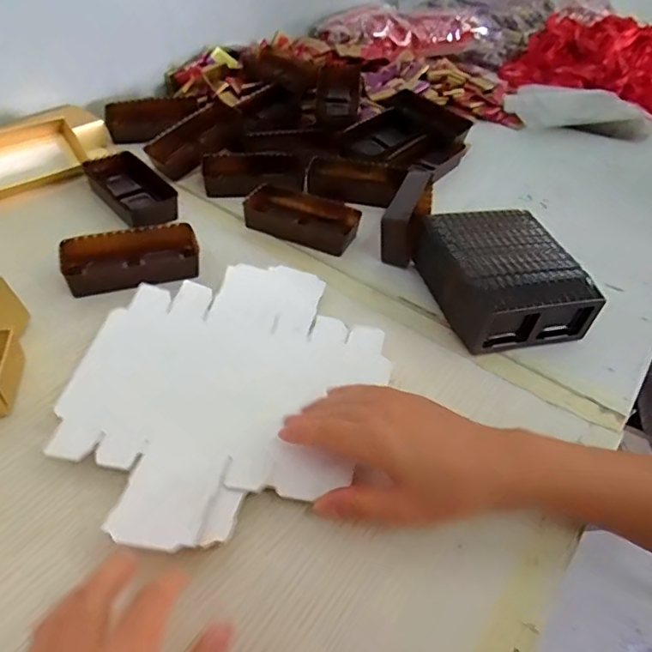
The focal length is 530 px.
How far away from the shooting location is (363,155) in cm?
65.5

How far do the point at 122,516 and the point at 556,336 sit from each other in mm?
363

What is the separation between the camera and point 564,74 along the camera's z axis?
900 mm

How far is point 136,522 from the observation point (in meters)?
0.296

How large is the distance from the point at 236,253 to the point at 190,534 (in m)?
0.290

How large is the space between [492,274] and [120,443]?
0.996 feet

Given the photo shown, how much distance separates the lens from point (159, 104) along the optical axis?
0.687 metres

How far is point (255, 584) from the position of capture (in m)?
0.291

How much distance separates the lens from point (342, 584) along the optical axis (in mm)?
296

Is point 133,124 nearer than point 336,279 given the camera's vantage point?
No

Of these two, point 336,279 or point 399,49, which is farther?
point 399,49

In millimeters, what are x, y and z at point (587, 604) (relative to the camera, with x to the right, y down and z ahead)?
(481, 513, 977)

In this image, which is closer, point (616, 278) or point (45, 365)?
point (45, 365)

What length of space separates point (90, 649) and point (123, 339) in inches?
9.21

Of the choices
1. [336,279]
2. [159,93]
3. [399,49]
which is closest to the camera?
[336,279]

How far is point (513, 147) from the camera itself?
725 mm

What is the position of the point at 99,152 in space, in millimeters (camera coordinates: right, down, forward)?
(-280, -214, 655)

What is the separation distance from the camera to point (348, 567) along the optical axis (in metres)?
0.301

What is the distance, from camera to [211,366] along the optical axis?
0.394m

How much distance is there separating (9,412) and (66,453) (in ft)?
0.210

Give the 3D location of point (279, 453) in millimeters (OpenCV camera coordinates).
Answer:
(-30, 83, 346)

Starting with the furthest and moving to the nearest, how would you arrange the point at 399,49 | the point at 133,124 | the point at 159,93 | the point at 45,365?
the point at 399,49 > the point at 159,93 > the point at 133,124 > the point at 45,365

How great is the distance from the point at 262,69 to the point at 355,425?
24.19 inches
